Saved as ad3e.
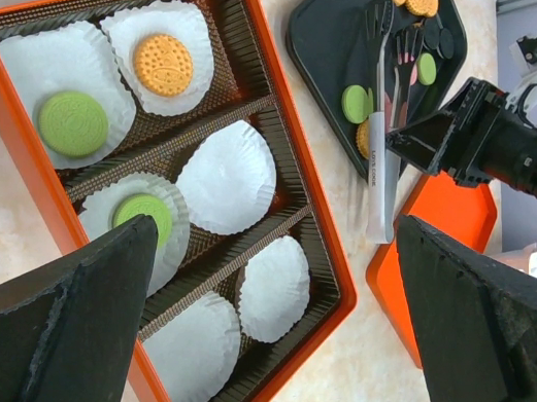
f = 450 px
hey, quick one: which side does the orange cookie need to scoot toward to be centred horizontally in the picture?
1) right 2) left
1) right

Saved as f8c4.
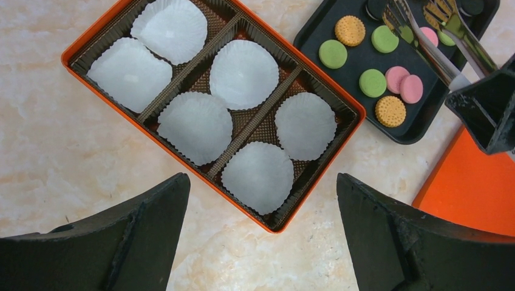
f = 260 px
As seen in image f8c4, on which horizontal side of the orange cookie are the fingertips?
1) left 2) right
1) left

